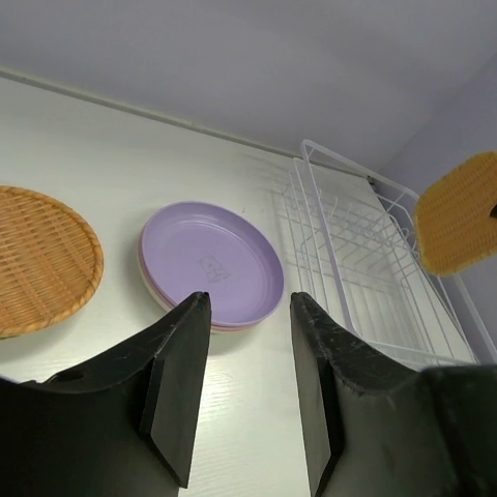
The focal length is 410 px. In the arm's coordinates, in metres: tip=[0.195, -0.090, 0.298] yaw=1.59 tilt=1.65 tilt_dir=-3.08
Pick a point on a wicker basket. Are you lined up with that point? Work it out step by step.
Wicker basket: pixel (17, 259)
Where the gripper would land if it went straight down: (76, 486)
Error right in the picture ≈ -0.119 m
Error up in the picture ≈ 0.187 m
Picture right, in the arm's axes = (cos(yaw), sin(yaw)) = (cos(1.59), sin(1.59)) = (-0.019, 1.000)
Picture up, in the arm's axes = (-sin(yaw), cos(yaw)) = (-1.000, -0.019)
Move = error right * picture right + error up * picture up = -0.119 * (-0.019, 1.000) + 0.187 * (-1.000, -0.019) = (-0.185, -0.123) m
New position = tip + move = (0.195, -0.090) + (-0.185, -0.123) = (0.010, -0.213) m
Distance to move = sqrt((-0.185)^2 + (-0.123)^2) = 0.222 m
Lined up (within 0.02 m)? 0.222 >= 0.02, so no
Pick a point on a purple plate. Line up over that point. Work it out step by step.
Purple plate: pixel (198, 247)
Where the gripper would land if it went straight down: (76, 486)
Error right in the picture ≈ 0.066 m
Error up in the picture ≈ 0.294 m
Picture right, in the arm's axes = (cos(yaw), sin(yaw)) = (cos(1.59), sin(1.59)) = (-0.019, 1.000)
Picture up, in the arm's axes = (-sin(yaw), cos(yaw)) = (-1.000, -0.019)
Move = error right * picture right + error up * picture up = 0.066 * (-0.019, 1.000) + 0.294 * (-1.000, -0.019) = (-0.295, 0.060) m
New position = tip + move = (0.195, -0.090) + (-0.295, 0.060) = (-0.100, -0.030) m
Distance to move = sqrt((-0.295)^2 + 0.060^2) = 0.301 m
Lined up before moving (within 0.02 m)? 0.301 >= 0.02, so no
